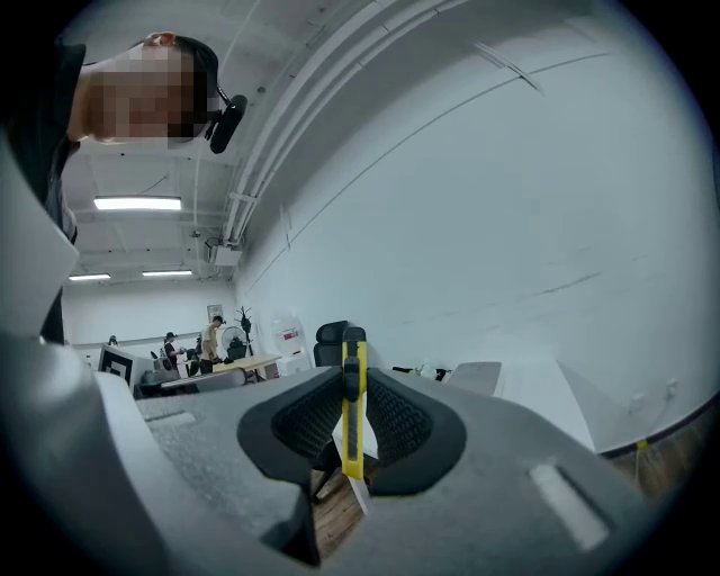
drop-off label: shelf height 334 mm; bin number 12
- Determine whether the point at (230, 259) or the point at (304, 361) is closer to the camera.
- The point at (304, 361).
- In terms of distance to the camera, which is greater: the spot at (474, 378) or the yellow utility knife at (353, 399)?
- The spot at (474, 378).
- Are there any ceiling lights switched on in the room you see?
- Yes, they are on.
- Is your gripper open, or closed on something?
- Closed on something
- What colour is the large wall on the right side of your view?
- The wall is white.
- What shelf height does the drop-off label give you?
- The label gives a shelf height of 334 mm.
